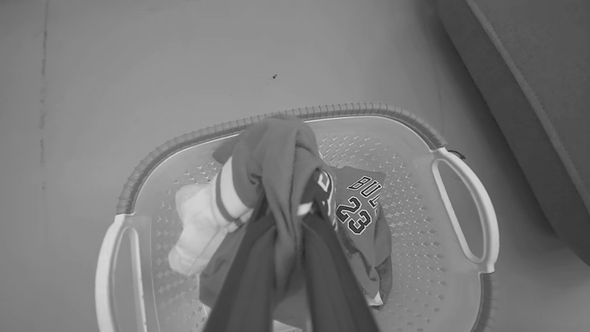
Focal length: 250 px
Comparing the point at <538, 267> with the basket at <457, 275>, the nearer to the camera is the basket at <457, 275>.
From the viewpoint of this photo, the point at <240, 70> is 414 mm away.
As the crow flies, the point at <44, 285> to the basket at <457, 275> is 469 mm.
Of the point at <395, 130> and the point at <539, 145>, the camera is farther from the point at <539, 145>.
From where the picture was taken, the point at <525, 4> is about 285 mm away.
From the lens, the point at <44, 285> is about 298 mm away.
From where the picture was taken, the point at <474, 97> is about 449 mm away.
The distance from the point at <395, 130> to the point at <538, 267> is 353 mm.
